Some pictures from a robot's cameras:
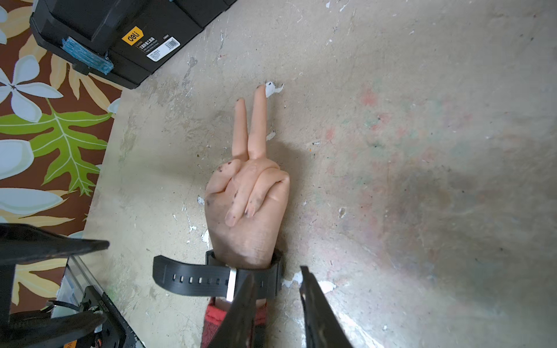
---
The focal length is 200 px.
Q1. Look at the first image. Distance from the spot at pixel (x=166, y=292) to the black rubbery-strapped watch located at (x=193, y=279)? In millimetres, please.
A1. 202

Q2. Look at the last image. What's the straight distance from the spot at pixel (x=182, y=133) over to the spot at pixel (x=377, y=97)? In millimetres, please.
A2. 316

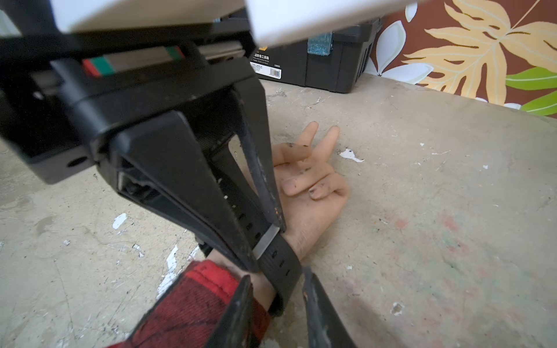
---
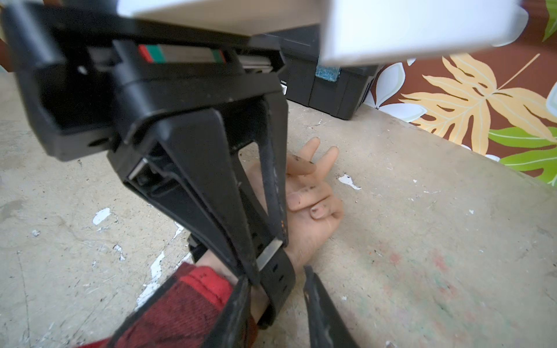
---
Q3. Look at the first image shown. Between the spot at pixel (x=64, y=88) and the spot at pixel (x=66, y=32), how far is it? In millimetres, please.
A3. 245

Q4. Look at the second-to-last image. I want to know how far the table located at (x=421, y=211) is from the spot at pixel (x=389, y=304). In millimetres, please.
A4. 102

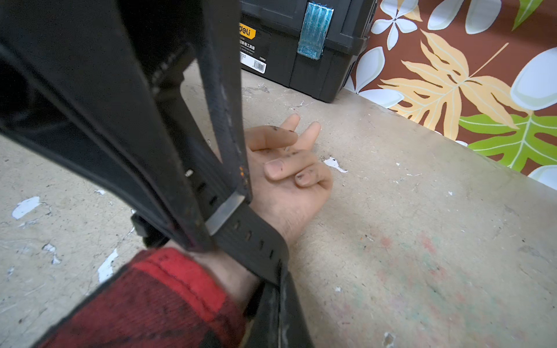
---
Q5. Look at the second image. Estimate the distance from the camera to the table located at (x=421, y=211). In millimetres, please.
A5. 199

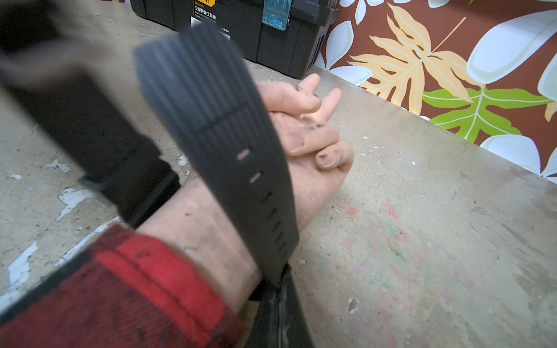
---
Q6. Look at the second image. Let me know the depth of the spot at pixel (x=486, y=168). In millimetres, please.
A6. 242

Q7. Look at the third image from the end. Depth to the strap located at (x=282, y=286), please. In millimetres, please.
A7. 108

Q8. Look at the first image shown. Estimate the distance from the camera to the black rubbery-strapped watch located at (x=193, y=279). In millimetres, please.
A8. 152

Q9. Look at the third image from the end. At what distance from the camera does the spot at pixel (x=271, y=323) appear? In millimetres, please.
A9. 108

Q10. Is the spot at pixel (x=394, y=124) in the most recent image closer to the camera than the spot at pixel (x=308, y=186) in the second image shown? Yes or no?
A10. no

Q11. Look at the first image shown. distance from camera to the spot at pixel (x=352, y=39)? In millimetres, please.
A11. 207

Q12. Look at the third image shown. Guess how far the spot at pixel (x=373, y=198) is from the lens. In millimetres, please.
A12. 250

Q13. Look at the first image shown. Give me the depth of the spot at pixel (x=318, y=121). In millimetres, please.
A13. 211

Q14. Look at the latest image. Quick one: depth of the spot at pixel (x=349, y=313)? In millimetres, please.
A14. 120

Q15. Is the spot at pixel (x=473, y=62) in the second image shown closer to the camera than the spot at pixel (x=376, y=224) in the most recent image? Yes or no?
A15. no

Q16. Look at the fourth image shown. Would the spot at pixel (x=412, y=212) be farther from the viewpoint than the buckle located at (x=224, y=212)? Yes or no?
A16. yes

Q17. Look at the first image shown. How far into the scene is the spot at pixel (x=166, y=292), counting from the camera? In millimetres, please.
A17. 299

